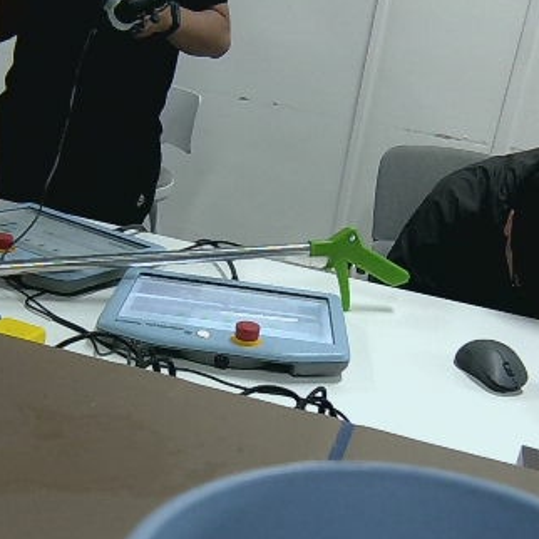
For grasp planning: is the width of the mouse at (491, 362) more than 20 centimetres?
No.
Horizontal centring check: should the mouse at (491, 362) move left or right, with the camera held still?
Left.
